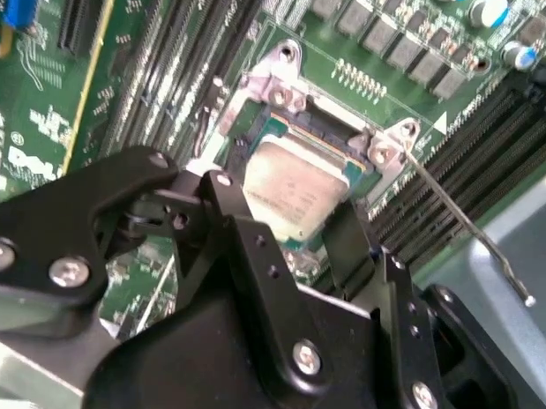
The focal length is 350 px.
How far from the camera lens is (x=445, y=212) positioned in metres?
0.16

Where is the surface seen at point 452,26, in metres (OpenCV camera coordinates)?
(0.061, -0.060, 0.116)

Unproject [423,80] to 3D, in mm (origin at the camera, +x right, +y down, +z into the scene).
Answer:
(53, -44, 123)

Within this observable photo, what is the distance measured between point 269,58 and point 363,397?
0.11m

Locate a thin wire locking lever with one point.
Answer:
(469, 225)

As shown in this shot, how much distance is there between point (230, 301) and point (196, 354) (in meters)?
0.02

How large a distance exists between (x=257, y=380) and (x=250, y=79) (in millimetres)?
102

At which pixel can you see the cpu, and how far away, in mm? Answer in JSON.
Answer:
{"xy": [292, 188], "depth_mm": 147}

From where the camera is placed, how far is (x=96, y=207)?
7.7 centimetres

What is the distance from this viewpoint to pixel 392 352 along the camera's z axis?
0.08 meters

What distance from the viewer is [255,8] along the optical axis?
116 millimetres

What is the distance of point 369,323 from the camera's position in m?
0.09

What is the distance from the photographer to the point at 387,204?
6.17 inches

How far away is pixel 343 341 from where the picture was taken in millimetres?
82

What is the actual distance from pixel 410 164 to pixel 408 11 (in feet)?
0.19

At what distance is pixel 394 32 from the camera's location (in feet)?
0.38

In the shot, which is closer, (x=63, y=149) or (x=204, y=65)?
(x=204, y=65)

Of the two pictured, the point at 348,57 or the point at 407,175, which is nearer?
the point at 348,57

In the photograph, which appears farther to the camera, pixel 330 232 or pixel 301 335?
pixel 330 232
